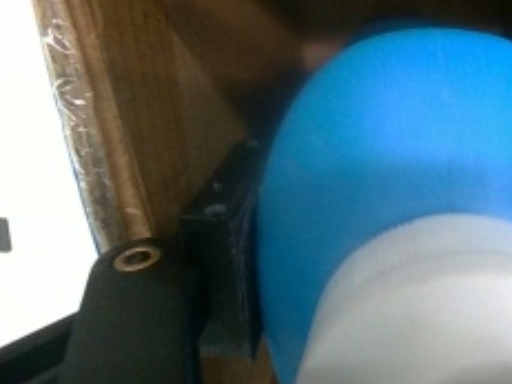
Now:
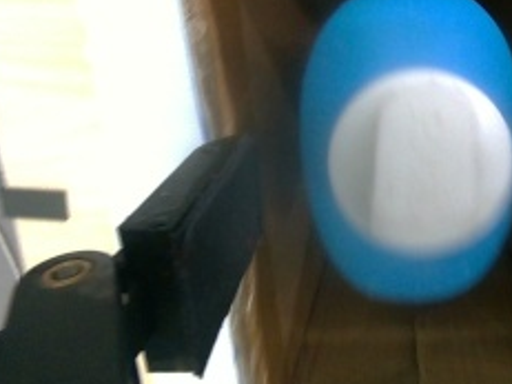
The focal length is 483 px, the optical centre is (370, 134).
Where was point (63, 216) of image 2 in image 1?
[4, 247]
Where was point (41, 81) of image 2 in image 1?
out of view
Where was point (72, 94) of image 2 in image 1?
[9, 107]
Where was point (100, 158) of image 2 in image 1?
[46, 183]
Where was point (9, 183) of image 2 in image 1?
out of view
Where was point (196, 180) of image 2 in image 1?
on the gripper
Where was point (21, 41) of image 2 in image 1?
out of view
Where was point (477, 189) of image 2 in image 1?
out of view
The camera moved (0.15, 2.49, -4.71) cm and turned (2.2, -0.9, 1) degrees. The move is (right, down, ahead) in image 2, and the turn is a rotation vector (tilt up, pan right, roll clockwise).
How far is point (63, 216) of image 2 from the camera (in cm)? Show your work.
In image 1: (4, 247)
Lens distortion: small
Without the rotation = (4, 247) rotated by (-2.2, 0.9, -1) degrees = (14, 272)
Parallax in y = 272 − 216 = 56 px
Pixels from centre = 272 − 134 = 138 px
Depth = (focal length × move down − pixels from centre × move ahead) / parallax = (483 × 2.49 − 138 × (-4.71)) / 56 = (1202.67 − (-649.98)) / 56 = 1852.65 / 56 = 33.1 cm
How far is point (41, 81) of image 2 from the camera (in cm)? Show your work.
In image 1: out of view, so can't triangulate
Estimated depth ≈ 30.8 cm
